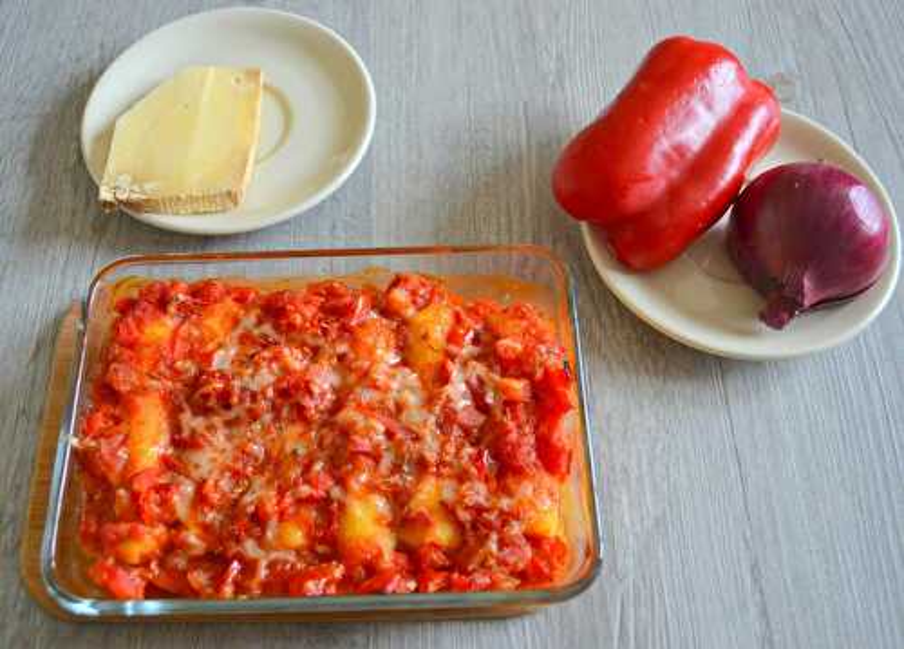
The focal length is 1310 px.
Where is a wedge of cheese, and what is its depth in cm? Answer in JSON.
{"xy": [187, 143], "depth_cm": 68.1}
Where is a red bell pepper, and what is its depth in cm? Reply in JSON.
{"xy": [668, 150], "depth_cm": 63.5}
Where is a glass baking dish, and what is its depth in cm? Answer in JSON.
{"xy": [355, 268], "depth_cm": 62.3}
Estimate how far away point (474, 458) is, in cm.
56.6
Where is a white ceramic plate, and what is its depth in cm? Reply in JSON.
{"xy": [291, 109], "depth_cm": 72.6}
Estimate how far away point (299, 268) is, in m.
0.625
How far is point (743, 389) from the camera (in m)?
0.640
